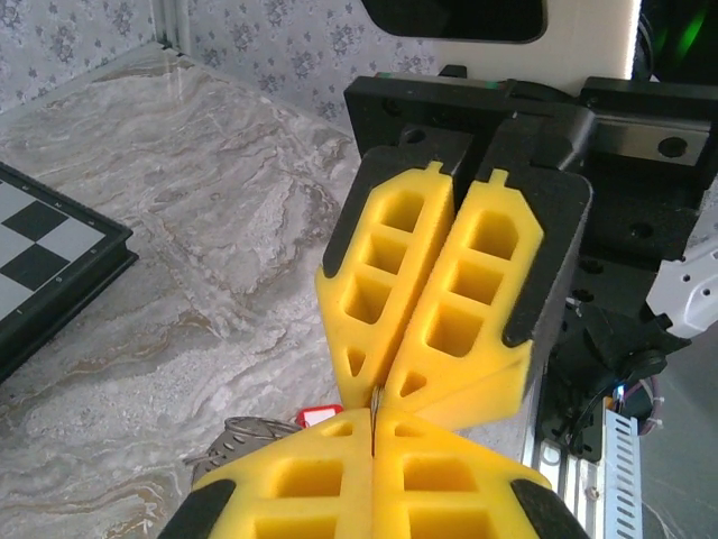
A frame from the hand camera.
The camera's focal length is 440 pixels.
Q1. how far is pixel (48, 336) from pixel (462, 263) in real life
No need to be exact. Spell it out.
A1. Four hundred twenty-seven millimetres

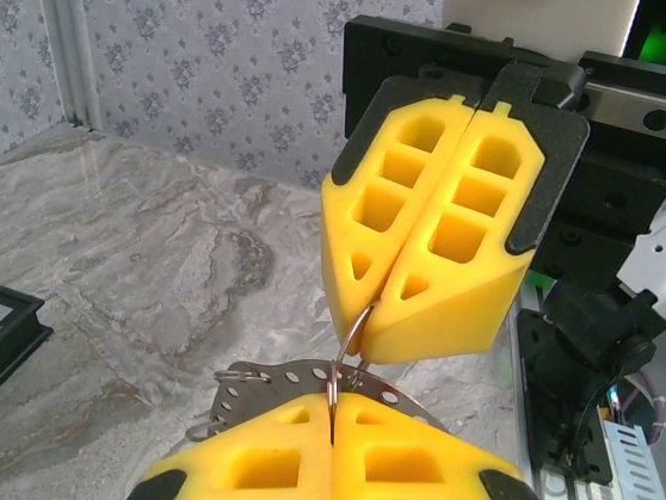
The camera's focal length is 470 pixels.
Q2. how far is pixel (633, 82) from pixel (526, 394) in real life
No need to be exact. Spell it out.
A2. Four hundred nine millimetres

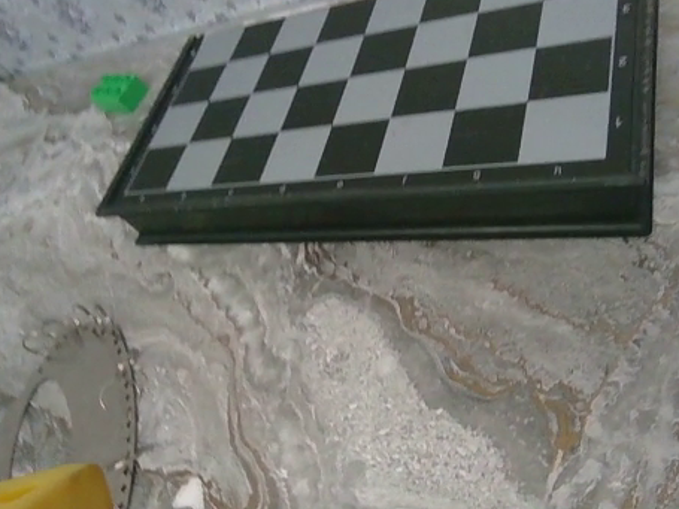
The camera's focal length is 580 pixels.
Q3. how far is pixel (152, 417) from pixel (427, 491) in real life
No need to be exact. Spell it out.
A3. One hundred eighty-two millimetres

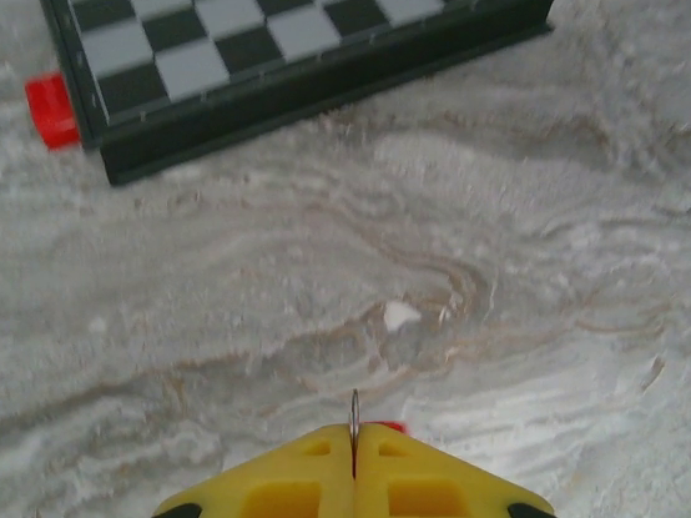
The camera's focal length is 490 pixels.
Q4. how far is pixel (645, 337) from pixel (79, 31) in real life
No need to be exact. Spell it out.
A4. Four hundred fifteen millimetres

